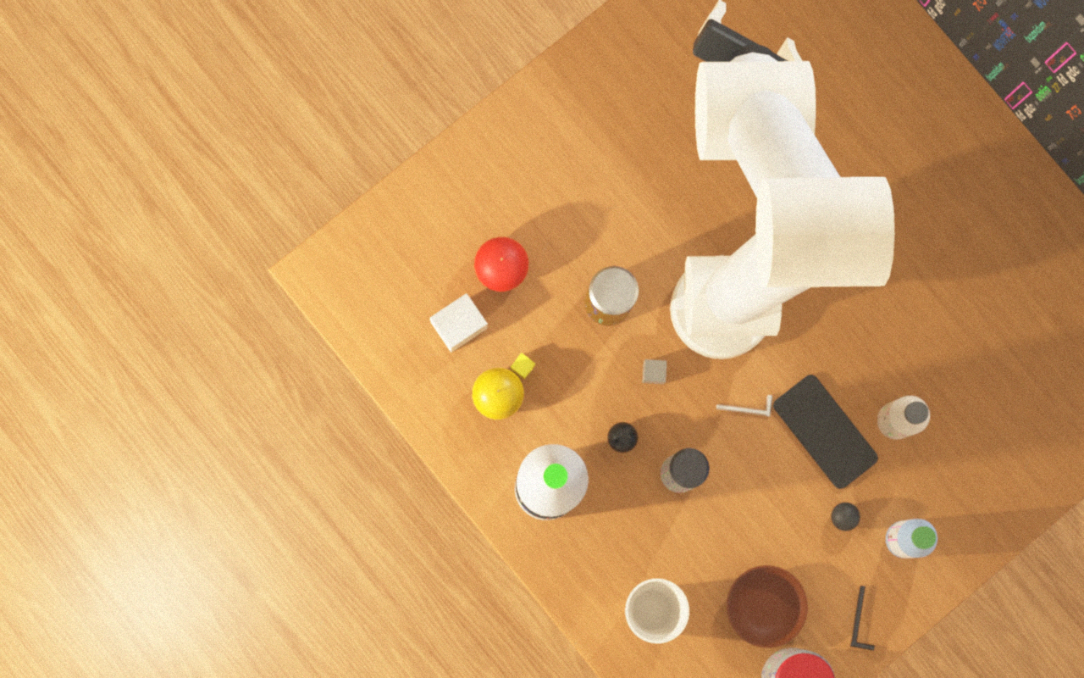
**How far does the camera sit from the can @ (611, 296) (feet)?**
About 8.2 feet.

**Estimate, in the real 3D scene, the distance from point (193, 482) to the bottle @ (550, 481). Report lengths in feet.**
About 4.3 feet.

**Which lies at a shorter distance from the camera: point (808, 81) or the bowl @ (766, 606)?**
Point (808, 81).

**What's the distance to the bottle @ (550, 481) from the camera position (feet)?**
About 7.5 feet.

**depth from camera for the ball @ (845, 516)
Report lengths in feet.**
About 8.4 feet.

